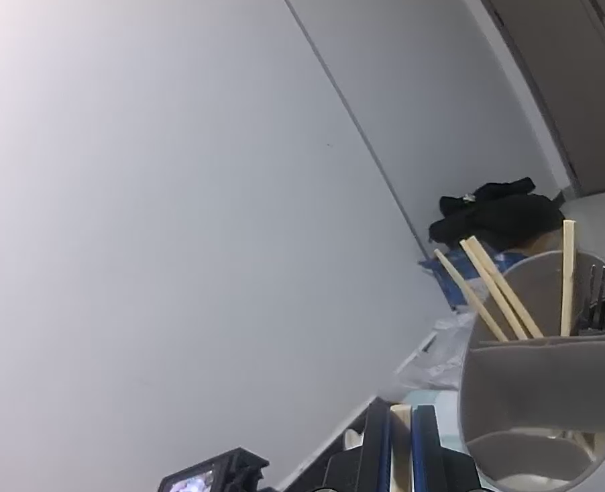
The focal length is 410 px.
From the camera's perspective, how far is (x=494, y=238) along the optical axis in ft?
3.98

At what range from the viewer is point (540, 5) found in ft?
6.00

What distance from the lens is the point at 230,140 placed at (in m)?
1.18

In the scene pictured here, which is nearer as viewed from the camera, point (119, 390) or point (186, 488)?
point (186, 488)

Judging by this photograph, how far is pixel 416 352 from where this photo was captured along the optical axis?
132.5 cm

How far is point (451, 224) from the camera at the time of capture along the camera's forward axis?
1.32m

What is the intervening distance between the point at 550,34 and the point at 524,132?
65.0cm

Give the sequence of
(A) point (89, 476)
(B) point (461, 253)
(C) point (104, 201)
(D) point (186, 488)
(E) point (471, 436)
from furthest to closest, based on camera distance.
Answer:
(B) point (461, 253)
(C) point (104, 201)
(A) point (89, 476)
(D) point (186, 488)
(E) point (471, 436)

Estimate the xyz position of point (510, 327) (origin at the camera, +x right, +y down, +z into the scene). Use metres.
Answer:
(0.125, 0.048, 0.224)

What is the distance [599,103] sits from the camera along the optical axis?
1.83m

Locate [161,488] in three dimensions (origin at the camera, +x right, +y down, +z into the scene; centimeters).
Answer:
(-11.7, 17.3, 26.2)

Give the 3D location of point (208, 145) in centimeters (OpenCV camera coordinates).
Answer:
(-27.7, -28.7, 114.8)

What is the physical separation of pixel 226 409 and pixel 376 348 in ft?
1.70

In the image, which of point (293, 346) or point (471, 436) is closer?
point (471, 436)

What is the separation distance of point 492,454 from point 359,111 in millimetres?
1415

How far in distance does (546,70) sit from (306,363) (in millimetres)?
2156

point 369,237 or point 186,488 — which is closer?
point 186,488

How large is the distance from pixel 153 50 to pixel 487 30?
196.8 cm

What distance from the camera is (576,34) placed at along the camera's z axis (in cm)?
175.0

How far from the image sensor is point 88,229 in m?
0.95

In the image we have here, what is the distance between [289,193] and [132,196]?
46.3cm

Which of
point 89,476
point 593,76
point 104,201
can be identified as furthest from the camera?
point 593,76

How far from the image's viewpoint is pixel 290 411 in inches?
42.65
